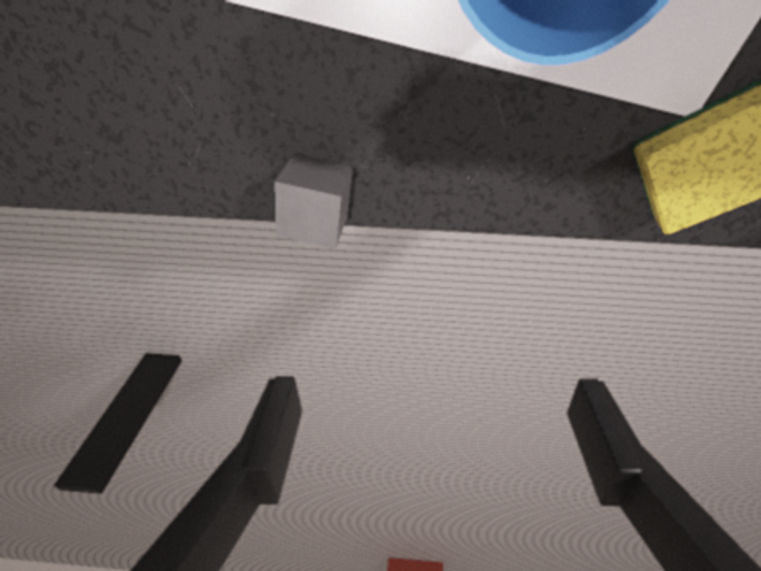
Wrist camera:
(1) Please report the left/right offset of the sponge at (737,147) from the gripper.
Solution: 19 centimetres to the right
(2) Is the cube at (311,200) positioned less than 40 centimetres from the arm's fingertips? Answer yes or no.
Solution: yes
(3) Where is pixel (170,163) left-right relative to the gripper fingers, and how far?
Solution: 19 centimetres to the left
